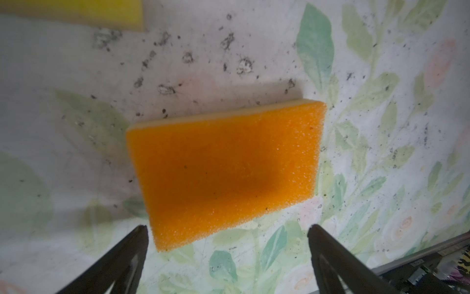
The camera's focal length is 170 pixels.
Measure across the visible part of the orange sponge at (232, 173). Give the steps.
Real span ≈ 11.3 cm
Edges: (141, 188), (317, 160)
Apparent span = √((317 − 141)² + (188 − 160)²) = 178 px
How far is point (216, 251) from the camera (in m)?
0.139
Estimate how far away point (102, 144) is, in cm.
8.8
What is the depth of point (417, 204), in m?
0.248
